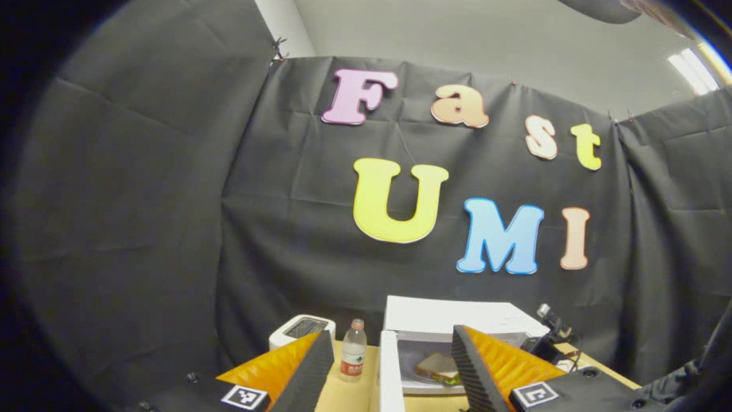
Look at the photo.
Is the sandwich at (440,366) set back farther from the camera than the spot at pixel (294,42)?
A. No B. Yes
A. No
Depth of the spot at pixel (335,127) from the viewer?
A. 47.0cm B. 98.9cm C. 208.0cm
B. 98.9cm
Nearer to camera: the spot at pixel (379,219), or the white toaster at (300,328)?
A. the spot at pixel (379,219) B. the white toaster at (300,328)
B. the white toaster at (300,328)
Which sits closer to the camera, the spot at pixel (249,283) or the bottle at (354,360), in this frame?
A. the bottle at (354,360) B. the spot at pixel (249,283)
A. the bottle at (354,360)
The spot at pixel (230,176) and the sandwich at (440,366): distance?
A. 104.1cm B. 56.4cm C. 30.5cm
A. 104.1cm
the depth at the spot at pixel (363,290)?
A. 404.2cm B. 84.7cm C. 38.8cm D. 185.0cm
B. 84.7cm
